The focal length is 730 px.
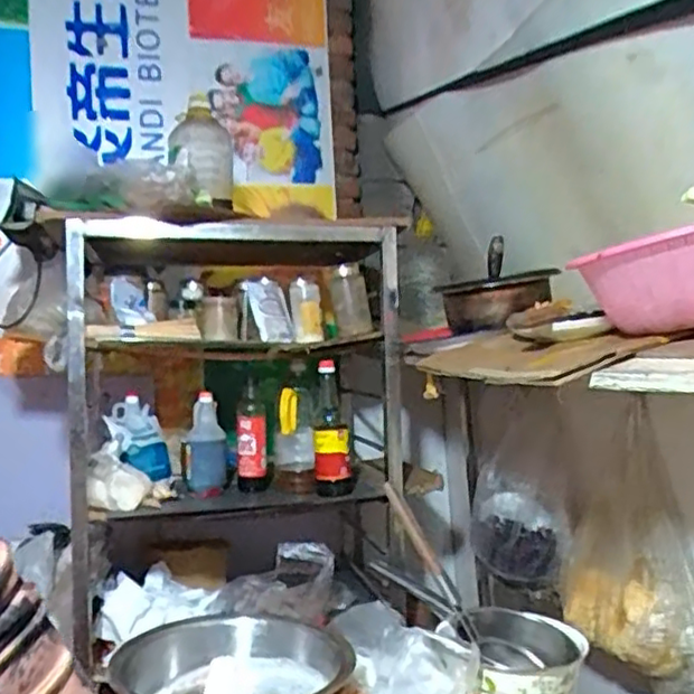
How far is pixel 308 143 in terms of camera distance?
1980 mm

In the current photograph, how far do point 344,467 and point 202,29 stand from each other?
51.18 inches

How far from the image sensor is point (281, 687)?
3.415 feet

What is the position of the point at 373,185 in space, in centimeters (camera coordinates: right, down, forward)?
(8.0, -49.1, 220.1)

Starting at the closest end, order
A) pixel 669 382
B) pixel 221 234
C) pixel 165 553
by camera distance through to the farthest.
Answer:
1. pixel 669 382
2. pixel 221 234
3. pixel 165 553

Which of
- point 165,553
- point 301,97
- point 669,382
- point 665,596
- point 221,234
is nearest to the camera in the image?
point 669,382

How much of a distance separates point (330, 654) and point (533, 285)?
71.4 centimetres

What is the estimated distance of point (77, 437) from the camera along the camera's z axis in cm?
137.2

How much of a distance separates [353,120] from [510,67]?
2.100ft

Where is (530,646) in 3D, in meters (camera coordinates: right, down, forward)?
(0.282, 0.462, 1.120)

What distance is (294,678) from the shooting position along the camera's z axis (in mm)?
1052

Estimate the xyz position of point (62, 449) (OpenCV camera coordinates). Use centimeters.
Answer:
(-71.9, 25.9, 183.3)

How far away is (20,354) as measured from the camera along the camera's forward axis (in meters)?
1.831

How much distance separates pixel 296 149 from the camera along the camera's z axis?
1989 millimetres

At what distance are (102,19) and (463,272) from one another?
1.150m

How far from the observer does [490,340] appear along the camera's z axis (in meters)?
1.222

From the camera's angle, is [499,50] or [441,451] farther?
[441,451]

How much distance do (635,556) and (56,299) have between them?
112.7cm

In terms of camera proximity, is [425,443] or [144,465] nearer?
[144,465]

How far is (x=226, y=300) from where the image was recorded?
161.8cm

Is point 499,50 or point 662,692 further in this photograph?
point 499,50

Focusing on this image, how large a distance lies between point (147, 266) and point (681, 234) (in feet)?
4.424

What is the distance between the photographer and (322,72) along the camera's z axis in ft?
6.533
